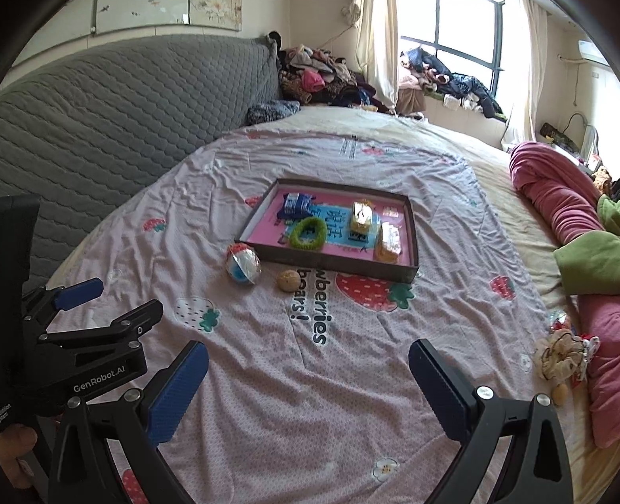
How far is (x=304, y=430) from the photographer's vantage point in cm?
19.8

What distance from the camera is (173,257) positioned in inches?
15.27

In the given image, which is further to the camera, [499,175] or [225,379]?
[499,175]

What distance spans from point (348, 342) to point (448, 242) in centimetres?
30.7

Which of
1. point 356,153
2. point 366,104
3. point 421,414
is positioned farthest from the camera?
point 366,104

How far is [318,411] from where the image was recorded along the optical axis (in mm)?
214

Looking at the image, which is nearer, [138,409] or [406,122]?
[138,409]

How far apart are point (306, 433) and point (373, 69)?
2.69m

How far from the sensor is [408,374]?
0.793 ft

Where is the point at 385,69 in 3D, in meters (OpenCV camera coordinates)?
(0.746, -1.845, 1.845)

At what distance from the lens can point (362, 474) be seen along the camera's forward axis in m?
0.16

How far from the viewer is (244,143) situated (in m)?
0.81

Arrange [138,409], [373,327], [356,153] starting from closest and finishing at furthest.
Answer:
1. [138,409]
2. [373,327]
3. [356,153]

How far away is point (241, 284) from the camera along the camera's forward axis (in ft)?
1.17

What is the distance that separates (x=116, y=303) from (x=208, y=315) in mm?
193

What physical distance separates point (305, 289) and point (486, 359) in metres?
0.29

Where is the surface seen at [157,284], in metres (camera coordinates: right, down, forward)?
(-0.252, 0.049, 0.343)

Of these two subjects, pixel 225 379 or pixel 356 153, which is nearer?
pixel 225 379

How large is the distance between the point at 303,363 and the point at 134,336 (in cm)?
19.3

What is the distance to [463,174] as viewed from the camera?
682 mm

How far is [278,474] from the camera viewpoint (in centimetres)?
16.1

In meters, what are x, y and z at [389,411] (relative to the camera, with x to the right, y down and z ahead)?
(0.087, 0.170, 0.212)

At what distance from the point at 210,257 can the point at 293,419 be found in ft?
0.97
